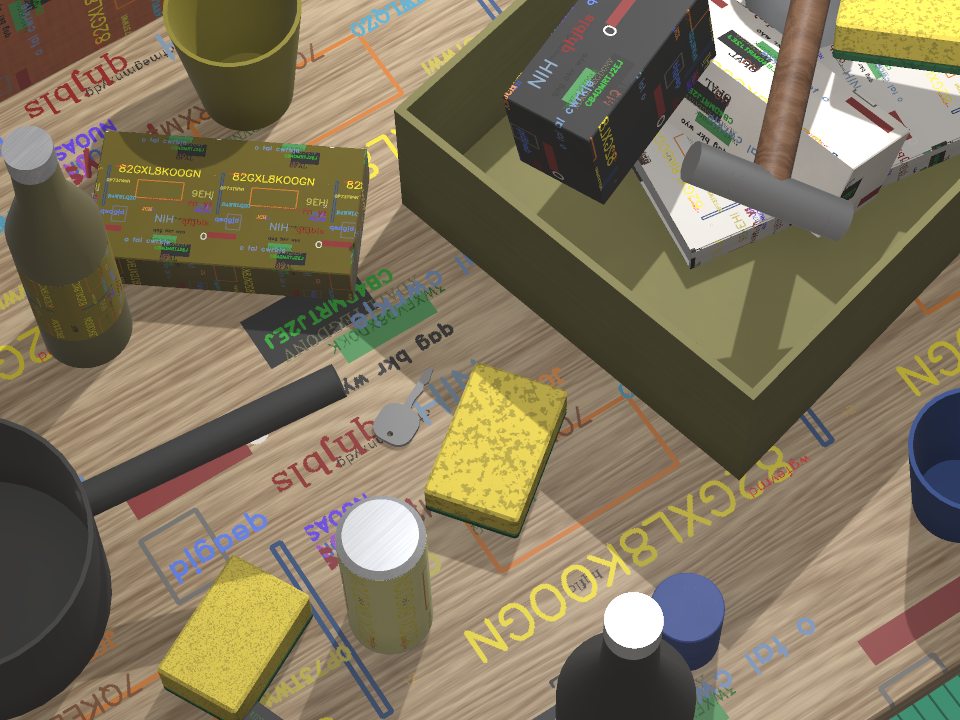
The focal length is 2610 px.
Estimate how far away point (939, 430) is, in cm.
163.6
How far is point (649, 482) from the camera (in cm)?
167.1
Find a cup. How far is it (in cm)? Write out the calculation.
Position in the image: (235, 40)
Edges: (183, 65), (295, 65)
Apparent size = 295 - 183 = 112 px
Actual size: about 7.6 cm
Depth = focal length * actual size / apparent size = 2610 * 7.6 / 112 = 177.1 cm
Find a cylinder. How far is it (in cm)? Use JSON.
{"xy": [691, 616], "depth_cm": 157.4}
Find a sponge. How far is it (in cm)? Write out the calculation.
Position in the image: (496, 450)
Edges: (467, 522), (523, 377)
Apparent size = sqrt((523 - 467)^2 + (522 - 377)^2) = 155 px
Actual size: about 10.0 cm
Depth = focal length * actual size / apparent size = 2610 * 10.0 / 155 = 168.4 cm
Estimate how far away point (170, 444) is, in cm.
157.4
